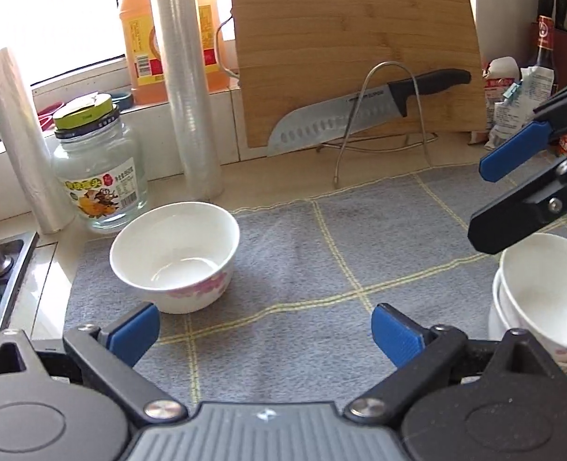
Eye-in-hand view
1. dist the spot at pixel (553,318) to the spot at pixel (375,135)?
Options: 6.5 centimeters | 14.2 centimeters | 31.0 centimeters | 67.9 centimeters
31.0 centimeters
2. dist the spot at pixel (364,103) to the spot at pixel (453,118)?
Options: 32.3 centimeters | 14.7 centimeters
14.7 centimeters
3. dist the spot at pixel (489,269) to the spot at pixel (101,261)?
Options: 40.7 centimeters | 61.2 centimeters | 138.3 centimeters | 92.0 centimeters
40.7 centimeters
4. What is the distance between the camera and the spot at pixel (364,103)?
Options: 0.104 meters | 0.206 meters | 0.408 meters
0.408 meters
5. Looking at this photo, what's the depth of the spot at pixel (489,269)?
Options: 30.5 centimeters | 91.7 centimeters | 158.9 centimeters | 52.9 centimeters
30.5 centimeters
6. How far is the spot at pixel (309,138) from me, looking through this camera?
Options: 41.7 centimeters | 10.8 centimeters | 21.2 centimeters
41.7 centimeters
